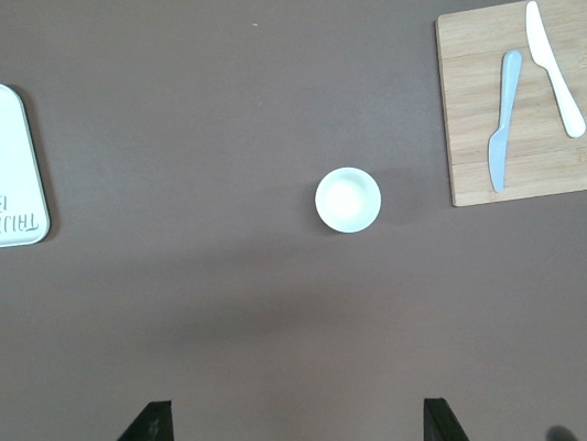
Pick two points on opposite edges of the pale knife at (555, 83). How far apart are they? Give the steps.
True size ≈ 16.9 cm
Endpoints: (526, 11), (577, 136)
Apparent size = √((577 − 526)² + (136 − 11)²) = 135 px
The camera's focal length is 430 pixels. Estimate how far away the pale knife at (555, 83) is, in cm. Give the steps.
Distance = focal length × true size / apparent size = 430 × 16.9 / 135 = 53.8 cm
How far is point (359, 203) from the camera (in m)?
0.54
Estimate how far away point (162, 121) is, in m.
0.57
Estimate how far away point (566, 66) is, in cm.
53.0
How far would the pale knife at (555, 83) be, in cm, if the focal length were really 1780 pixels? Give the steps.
Distance = focal length × true size / apparent size = 1780 × 16.9 / 135 = 222.8 cm
